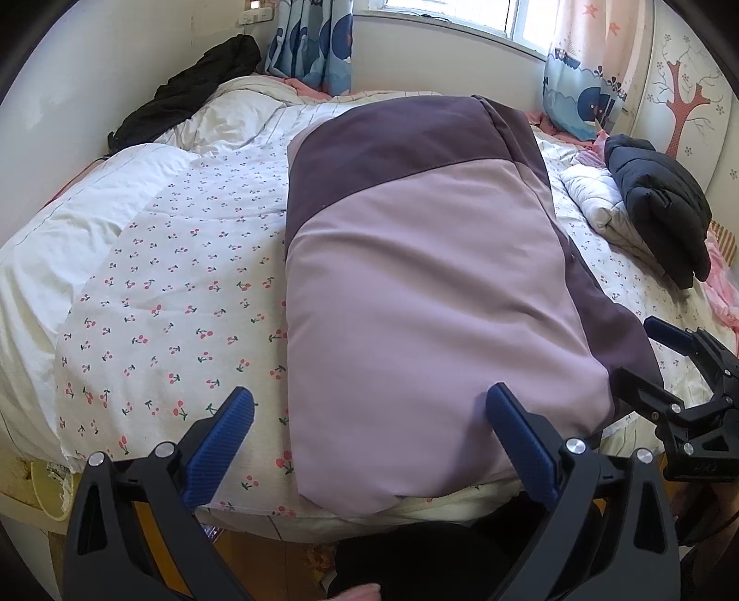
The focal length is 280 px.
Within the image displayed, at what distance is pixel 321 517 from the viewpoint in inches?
6.62

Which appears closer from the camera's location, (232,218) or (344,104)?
(232,218)

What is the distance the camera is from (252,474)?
175mm

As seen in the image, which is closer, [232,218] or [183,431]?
[183,431]

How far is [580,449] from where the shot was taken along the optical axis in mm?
64

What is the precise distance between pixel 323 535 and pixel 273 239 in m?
0.333

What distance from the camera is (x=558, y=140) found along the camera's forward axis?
0.862m

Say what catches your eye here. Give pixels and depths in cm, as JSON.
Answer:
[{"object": "two-tone purple padded jacket", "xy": [416, 287], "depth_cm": 14.8}, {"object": "white quilted garment", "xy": [596, 199], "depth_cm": 46.4}, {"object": "cherry-print bedsheet", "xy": [176, 296], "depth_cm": 27.6}]

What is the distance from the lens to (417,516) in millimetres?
173

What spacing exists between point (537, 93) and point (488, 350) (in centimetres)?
154.8

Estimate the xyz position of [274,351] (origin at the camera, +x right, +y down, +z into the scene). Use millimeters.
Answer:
(-85, 37, 245)

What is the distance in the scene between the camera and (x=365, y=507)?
0.114 meters

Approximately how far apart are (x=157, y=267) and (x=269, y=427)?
0.900 feet

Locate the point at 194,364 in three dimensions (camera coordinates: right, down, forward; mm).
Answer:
(-159, 50, 222)

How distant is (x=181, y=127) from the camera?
55.9cm

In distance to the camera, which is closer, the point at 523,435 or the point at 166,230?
the point at 523,435

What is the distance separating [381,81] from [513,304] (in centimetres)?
122.9

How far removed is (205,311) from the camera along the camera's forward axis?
0.265m
